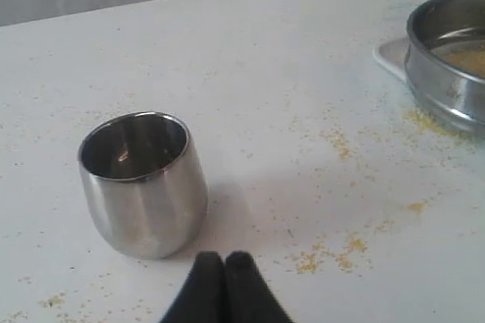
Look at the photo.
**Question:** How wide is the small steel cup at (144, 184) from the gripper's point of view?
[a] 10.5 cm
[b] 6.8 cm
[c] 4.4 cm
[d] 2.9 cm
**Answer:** [b] 6.8 cm

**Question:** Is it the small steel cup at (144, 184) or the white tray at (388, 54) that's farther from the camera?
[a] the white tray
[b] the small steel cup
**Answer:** [a] the white tray

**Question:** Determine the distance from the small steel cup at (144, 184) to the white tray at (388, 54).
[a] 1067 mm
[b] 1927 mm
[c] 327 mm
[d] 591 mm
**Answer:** [c] 327 mm

